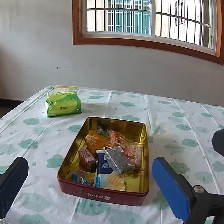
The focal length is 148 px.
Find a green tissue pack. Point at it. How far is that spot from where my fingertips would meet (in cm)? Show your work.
Where the fingertips would meet: at (90, 154), depth: about 13.1 cm
Green tissue pack: at (64, 104), depth: about 54.3 cm
Forward = object depth - fingertip depth = 54.3 - 13.1 = 41.2 cm
Right of the fingertips: about -9.8 cm
Down from the fingertips: about -7.5 cm
Straight-line distance = sqrt(forward^2 + right^2 + down^2) = sqrt(41.2^2 + (-9.8)^2 + (-7.5)^2) = 43.0 cm
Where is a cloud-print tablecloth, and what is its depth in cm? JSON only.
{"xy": [187, 135], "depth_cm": 43.4}
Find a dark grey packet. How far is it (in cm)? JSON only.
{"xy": [119, 160], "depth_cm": 29.0}
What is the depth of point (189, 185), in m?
0.066
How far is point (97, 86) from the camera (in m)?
1.473
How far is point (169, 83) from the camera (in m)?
1.241
